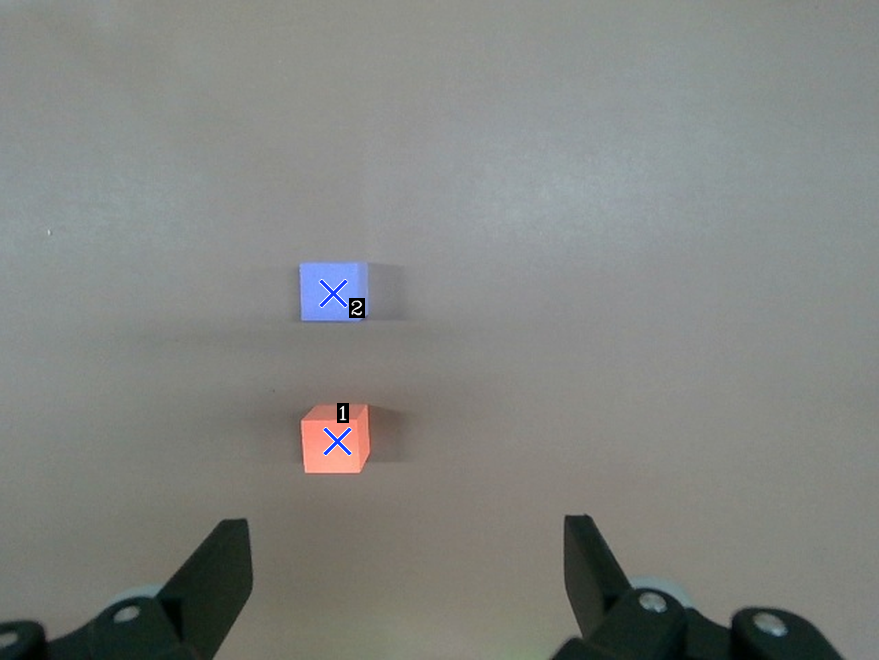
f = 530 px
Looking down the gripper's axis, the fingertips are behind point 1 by 402 mm.
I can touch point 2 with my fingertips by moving 98 mm left, 54 mm up and 393 mm forward.
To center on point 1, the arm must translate left.
